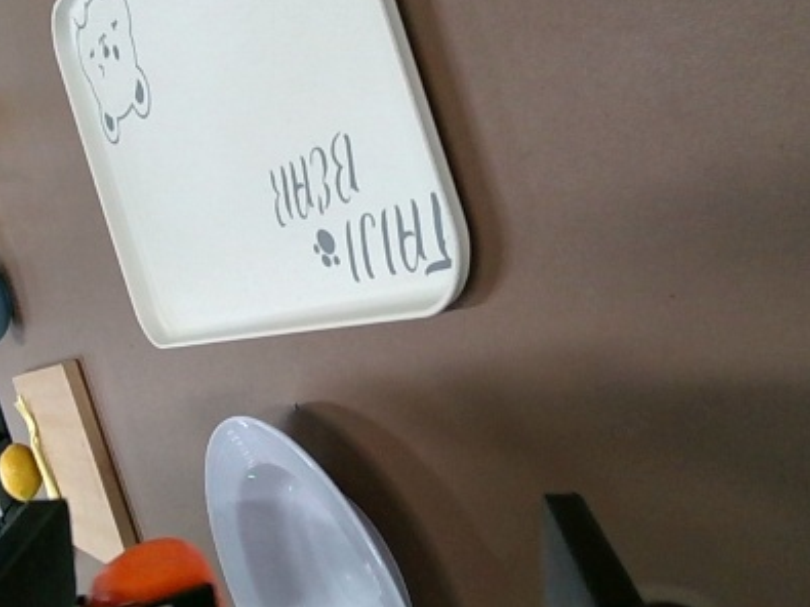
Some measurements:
To avoid the tray near 245,91, the gripper should sidestep right.
Increasing the gripper's distance from the plate near 308,575 requires a lateral move to the right.
Looking at the image, the plate near 308,575 is positioned relative to the tray near 245,91 in this vertical direction: down.
